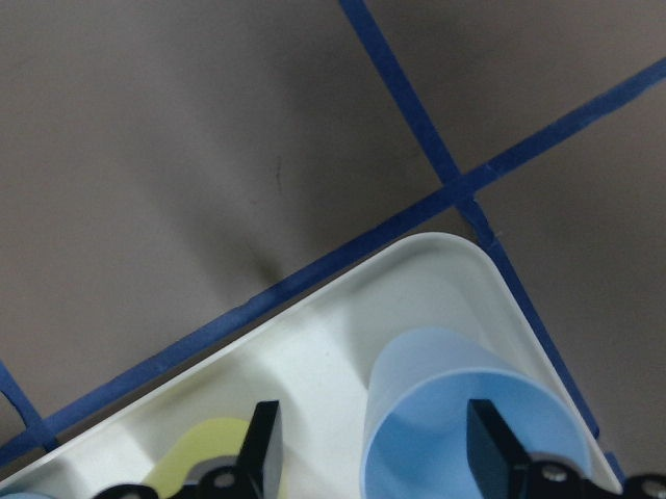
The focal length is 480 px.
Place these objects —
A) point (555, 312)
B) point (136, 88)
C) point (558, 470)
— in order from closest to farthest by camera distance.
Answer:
point (558, 470) → point (136, 88) → point (555, 312)

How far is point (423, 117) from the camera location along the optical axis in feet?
0.735

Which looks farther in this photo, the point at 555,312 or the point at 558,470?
the point at 555,312

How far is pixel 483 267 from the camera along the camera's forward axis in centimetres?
22.7

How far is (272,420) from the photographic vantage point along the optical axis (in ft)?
0.459

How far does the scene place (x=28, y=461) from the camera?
9.49 inches

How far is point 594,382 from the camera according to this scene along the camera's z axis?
9.60 inches

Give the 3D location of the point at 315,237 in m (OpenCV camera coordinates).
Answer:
(-0.009, -0.007, 0.230)

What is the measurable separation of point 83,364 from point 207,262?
0.079m

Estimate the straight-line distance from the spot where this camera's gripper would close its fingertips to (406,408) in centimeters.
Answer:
7.3

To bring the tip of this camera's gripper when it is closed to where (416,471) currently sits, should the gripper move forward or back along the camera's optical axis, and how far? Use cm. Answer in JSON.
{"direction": "forward", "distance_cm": 4.6}

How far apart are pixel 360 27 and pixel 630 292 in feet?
0.598

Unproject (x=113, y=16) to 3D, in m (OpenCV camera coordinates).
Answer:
(-0.099, -0.105, 0.214)

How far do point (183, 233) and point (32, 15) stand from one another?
0.116 meters

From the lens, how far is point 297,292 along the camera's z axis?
234mm

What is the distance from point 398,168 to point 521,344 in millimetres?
104

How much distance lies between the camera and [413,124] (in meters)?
0.224

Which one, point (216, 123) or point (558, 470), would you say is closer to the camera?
point (558, 470)

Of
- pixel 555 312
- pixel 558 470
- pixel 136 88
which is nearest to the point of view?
pixel 558 470

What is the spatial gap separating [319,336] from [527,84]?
0.153 m

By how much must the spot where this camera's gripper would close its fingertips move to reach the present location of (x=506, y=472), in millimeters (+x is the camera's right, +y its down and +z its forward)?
(29, -4, -43)

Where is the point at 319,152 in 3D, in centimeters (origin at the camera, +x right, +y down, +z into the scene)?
(-0.7, -4.6, 22.4)

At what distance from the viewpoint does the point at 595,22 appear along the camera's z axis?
22.0 cm

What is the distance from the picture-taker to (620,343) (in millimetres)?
241

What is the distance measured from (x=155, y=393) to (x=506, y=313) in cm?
17.2

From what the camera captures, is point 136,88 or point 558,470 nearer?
point 558,470

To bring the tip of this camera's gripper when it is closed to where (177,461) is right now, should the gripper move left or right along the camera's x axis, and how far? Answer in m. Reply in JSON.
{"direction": "left", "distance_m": 0.077}
